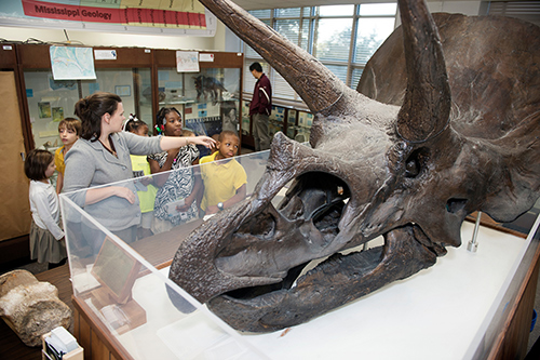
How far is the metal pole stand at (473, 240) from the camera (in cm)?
278.5
